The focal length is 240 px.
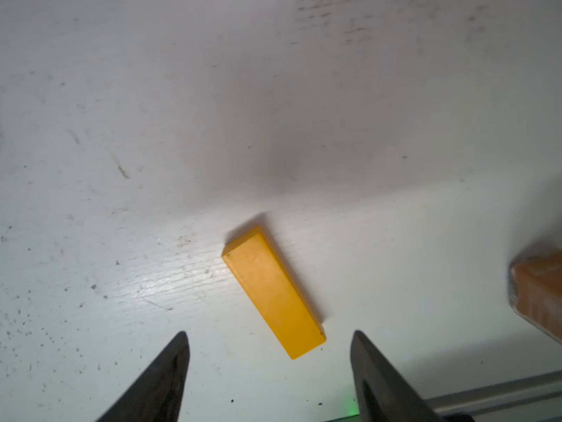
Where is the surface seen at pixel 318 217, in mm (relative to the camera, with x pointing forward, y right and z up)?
(162, 25, -4)

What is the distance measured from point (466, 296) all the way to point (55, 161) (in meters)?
0.298

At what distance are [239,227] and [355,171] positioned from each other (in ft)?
0.274

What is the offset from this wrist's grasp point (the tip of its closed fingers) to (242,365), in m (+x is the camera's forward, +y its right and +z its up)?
(0.090, -0.027, -0.063)

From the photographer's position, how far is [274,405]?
199 mm

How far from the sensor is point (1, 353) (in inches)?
6.52

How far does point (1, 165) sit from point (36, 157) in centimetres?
2.2

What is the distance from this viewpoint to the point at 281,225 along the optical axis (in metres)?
0.161

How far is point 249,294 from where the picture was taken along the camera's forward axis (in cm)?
15.5

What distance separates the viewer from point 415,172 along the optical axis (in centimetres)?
16.0

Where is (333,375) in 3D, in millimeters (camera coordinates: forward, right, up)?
(197, 43, -125)

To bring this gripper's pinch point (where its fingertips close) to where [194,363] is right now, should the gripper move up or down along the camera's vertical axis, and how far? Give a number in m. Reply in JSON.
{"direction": "down", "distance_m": 0.060}

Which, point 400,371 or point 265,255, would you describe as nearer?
point 265,255

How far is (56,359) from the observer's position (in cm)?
17.1

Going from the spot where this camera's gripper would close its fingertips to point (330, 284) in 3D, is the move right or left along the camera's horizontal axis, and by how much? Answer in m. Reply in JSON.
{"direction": "right", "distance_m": 0.039}

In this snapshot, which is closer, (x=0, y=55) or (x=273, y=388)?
(x=0, y=55)

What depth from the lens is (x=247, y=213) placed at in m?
0.156

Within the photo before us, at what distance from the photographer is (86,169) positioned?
13.9cm

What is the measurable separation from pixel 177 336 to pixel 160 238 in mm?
84

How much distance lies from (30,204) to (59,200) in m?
0.019

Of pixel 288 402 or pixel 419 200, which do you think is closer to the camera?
pixel 419 200

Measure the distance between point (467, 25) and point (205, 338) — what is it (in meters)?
0.254

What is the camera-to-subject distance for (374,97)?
14.6cm

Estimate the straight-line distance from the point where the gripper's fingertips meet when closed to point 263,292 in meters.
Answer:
0.061

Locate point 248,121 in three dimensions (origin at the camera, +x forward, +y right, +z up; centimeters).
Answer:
(14.2, -2.0, 5.0)
